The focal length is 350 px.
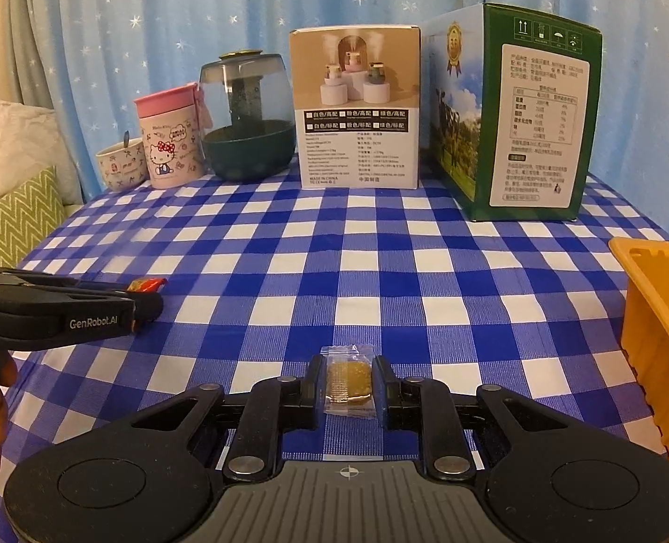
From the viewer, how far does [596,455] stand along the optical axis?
0.048 metres

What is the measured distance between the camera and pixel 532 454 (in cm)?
5.3

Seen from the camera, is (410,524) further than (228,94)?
No

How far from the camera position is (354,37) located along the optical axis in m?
0.290

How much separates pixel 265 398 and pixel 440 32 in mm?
384

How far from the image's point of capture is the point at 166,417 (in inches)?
2.94

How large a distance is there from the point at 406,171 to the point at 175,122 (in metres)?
0.306

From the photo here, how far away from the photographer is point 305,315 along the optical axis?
0.726 feet

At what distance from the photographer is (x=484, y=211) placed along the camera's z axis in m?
0.301

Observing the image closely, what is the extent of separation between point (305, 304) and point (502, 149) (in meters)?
0.209

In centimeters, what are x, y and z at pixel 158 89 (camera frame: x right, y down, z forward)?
(-44.0, -45.1, 70.9)

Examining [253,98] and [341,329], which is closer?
[341,329]

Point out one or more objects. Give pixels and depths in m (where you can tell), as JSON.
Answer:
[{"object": "red packet", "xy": [146, 285]}, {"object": "yellow-brown snack", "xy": [350, 378], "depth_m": 0.127}, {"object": "table", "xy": [99, 225], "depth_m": 0.370}]

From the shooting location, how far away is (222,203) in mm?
378

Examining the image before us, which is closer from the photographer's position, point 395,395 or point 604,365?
point 395,395

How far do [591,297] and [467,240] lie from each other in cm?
11.5

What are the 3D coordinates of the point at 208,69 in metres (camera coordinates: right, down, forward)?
(-0.157, -0.249, 0.362)

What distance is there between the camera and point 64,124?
84.5 cm
